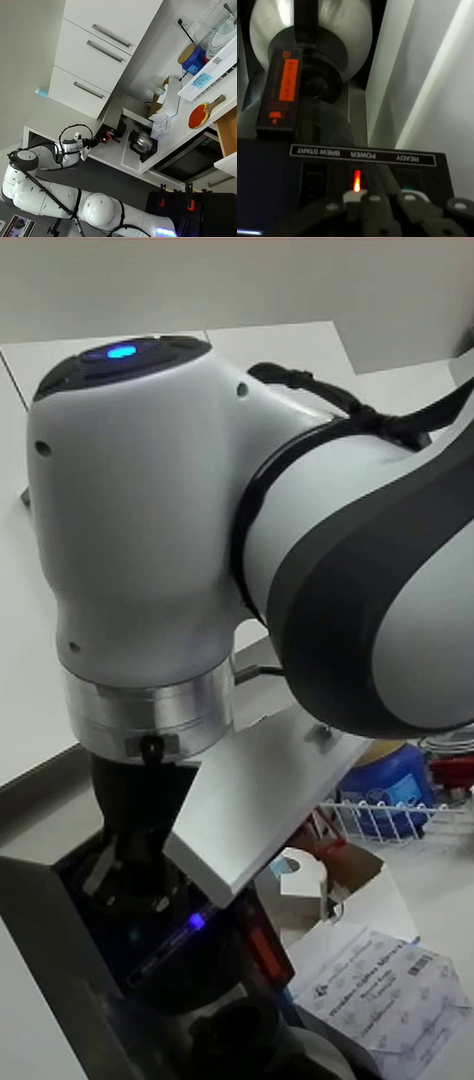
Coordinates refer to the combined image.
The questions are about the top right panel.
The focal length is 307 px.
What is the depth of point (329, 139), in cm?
24.8
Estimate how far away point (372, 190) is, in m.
0.137
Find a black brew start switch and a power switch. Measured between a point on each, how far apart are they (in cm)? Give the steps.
Black brew start switch: pixel (314, 179), depth ≈ 17.9 cm
Power switch: pixel (357, 180), depth ≈ 16.8 cm
Gap in the image plane ≈ 2.4 cm
Depth gap = 17.9 − 16.8 = 1.1 cm
Total distance = √(gap in the image plane² + depth gap²) = √(2.4² + 1.1²) = 2.6 cm
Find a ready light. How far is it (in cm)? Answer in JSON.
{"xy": [411, 179], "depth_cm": 18.3}
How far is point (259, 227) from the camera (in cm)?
16.1
